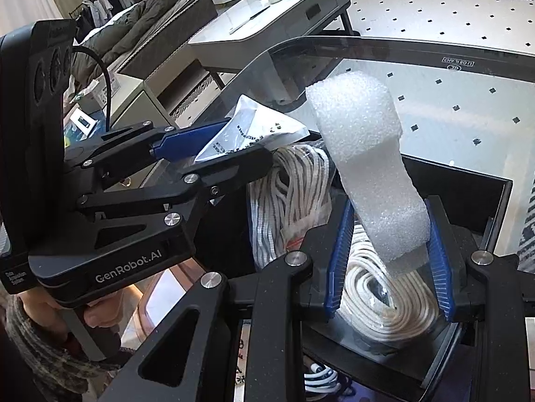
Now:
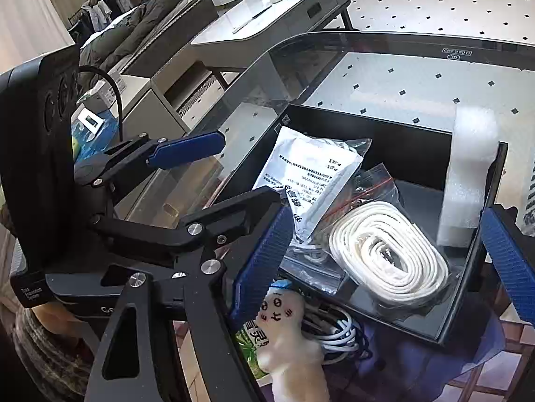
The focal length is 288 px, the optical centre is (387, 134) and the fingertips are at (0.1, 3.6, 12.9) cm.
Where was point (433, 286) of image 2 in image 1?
[422, 327]
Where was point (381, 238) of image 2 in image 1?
[367, 269]
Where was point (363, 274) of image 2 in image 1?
[347, 309]
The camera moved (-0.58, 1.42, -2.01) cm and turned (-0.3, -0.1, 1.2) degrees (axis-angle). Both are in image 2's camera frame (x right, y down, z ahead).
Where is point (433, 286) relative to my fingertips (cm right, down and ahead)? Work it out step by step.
Match in image 1: (422, 327)
Lens distortion: too large to triangulate
Depth by eye ~ 16.0 cm
Right of the camera ~ 2.9 cm
Down from the camera ~ 9.5 cm
From the fingertips = (right, down, depth) - fingertips = (2.9, 9.5, 16.0) - (0.1, 3.6, 12.9) = (2.8, 5.9, 3.1) cm
Between the fingers? no
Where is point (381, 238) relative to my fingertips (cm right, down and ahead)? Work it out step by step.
Match in image 1: (367, 269)
Lens distortion: too large to triangulate
Depth by eye ~ 18.2 cm
Right of the camera ~ -0.5 cm
Down from the camera ~ 6.9 cm
From the fingertips = (right, down, depth) - fingertips = (-0.5, 6.9, 18.2) - (0.1, 3.6, 12.9) = (-0.6, 3.3, 5.3) cm
Between the fingers? no
